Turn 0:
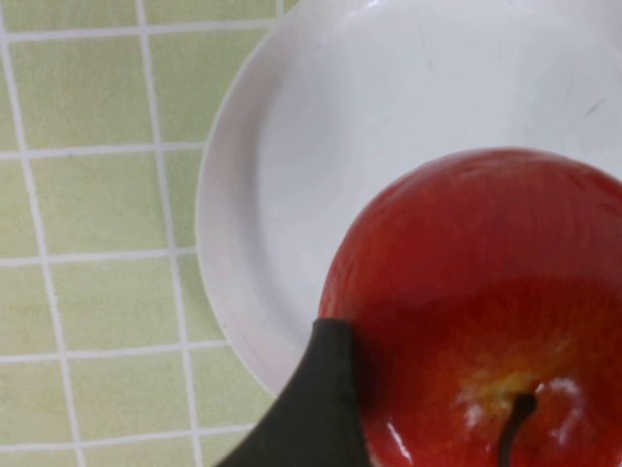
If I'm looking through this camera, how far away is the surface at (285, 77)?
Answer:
0.206 m
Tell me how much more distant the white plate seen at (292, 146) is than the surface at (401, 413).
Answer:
0.120 m
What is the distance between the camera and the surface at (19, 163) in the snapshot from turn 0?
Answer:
0.216 m
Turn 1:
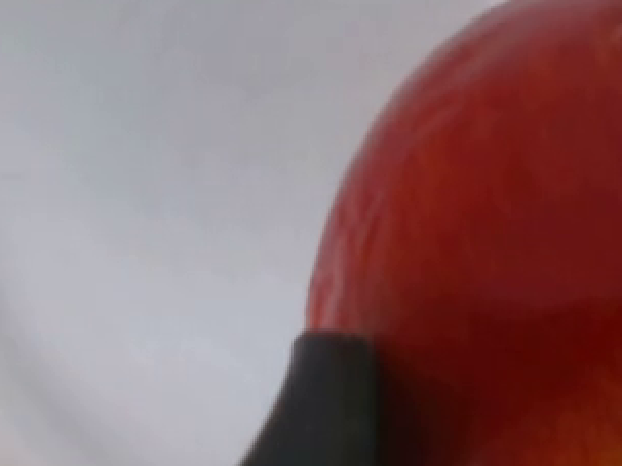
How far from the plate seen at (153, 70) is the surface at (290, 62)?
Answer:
0.021 m
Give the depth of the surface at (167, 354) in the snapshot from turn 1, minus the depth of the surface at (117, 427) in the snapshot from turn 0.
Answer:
-0.044 m
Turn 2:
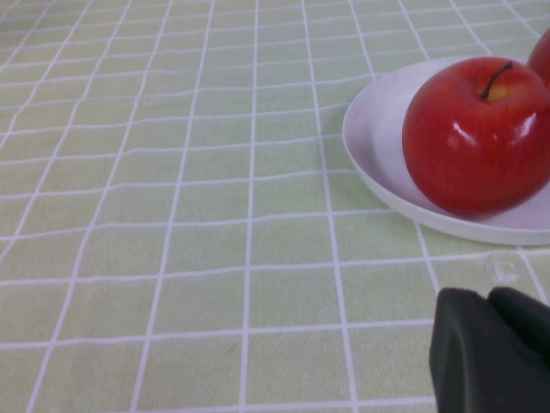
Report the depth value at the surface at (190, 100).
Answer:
0.433 m
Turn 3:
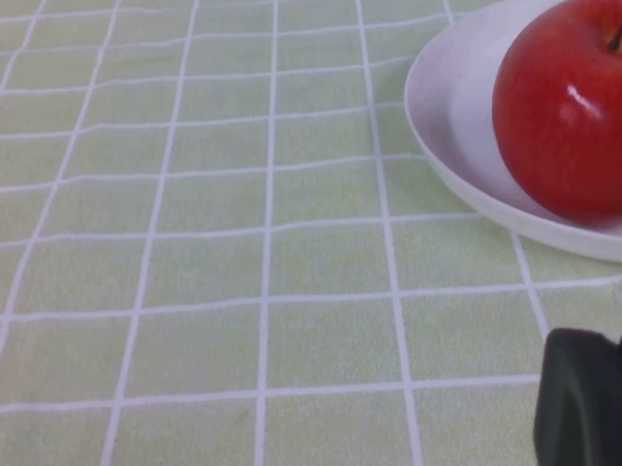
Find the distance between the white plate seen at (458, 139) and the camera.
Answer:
0.350 m
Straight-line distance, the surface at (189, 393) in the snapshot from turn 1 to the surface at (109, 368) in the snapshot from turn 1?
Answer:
0.014 m
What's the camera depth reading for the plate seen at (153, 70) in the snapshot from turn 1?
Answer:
0.184 m
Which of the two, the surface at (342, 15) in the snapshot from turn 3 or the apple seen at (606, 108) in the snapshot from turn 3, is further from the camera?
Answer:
the surface at (342, 15) in the snapshot from turn 3
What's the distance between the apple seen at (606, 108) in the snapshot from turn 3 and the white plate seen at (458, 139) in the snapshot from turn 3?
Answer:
0.100 m
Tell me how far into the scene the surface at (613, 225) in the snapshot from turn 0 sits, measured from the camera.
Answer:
0.097 m
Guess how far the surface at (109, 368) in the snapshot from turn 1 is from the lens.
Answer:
0.200 m
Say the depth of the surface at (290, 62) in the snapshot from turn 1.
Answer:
0.188 m
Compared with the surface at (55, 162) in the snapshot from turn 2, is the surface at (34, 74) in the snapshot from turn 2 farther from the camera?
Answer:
yep
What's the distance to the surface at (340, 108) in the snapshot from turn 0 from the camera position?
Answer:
0.214 m
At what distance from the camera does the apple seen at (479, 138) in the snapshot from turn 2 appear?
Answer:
0.254 m
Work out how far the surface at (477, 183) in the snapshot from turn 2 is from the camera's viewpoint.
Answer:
0.266 m
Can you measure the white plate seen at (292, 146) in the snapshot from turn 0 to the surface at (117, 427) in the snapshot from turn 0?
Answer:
0.136 m
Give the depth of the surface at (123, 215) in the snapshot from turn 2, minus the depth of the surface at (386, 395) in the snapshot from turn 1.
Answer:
0.235 m
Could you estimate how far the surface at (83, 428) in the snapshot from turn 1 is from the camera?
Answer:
0.201 m
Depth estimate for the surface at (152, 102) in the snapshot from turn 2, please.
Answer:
0.435 m
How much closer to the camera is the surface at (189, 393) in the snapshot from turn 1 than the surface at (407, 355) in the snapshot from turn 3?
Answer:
0.065 m
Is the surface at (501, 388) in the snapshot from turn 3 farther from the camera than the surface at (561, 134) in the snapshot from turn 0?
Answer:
yep
